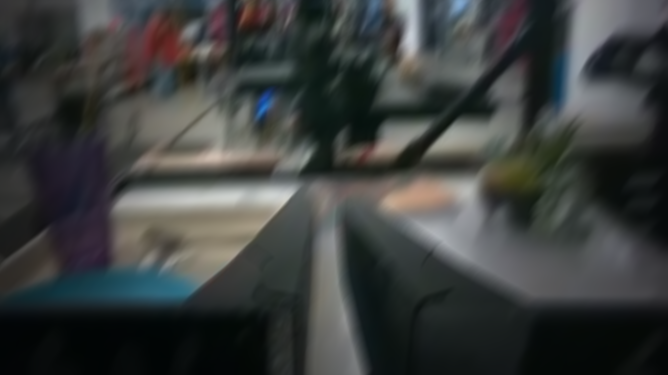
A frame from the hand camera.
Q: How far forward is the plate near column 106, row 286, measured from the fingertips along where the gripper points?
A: 24.7cm
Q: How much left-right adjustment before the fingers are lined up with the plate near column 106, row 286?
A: 18.3cm to the left
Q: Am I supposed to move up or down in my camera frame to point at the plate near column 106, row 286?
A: down
